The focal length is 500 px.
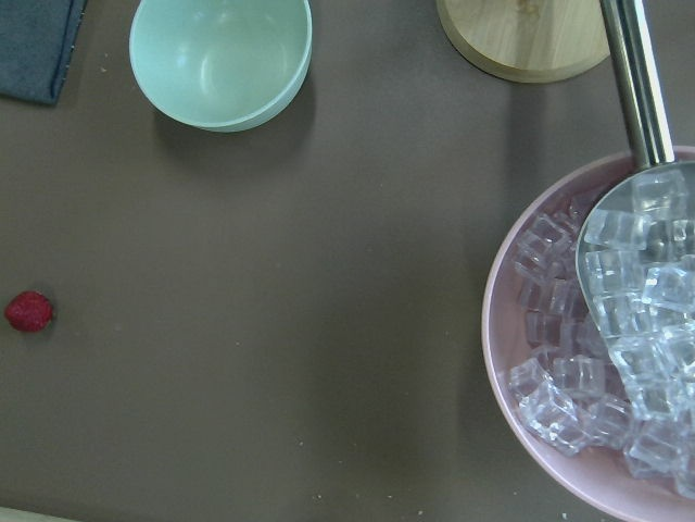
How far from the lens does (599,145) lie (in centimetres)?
36.7

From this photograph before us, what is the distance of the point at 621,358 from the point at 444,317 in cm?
12.5

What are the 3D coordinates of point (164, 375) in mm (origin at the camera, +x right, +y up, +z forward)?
(-144, -91, 392)

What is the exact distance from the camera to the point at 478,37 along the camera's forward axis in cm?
37.7

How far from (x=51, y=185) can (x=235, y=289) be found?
0.610 feet

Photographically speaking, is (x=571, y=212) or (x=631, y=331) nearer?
(x=631, y=331)

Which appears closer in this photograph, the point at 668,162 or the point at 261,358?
the point at 668,162

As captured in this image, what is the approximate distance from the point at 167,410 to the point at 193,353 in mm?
48

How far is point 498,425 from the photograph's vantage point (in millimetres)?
356

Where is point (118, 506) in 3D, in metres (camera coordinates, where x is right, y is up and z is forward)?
(-0.177, -0.190, 0.385)

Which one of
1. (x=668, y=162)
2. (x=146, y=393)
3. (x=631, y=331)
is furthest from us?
(x=146, y=393)

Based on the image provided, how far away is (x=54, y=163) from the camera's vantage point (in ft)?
1.392

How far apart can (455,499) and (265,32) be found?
38.0cm

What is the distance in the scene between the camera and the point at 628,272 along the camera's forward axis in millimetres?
272

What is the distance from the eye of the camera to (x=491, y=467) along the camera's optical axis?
1.160ft

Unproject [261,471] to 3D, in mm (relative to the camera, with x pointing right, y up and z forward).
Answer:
(-65, -158, 375)

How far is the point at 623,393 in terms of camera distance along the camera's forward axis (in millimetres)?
284

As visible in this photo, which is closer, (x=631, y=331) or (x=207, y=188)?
(x=631, y=331)

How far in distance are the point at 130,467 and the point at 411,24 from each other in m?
0.409

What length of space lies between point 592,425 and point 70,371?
38.3cm

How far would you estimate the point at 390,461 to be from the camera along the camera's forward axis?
0.363m

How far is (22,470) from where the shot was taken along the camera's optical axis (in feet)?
1.309

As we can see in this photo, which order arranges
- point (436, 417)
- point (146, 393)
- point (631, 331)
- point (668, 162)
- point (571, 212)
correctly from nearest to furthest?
point (668, 162) → point (631, 331) → point (571, 212) → point (436, 417) → point (146, 393)
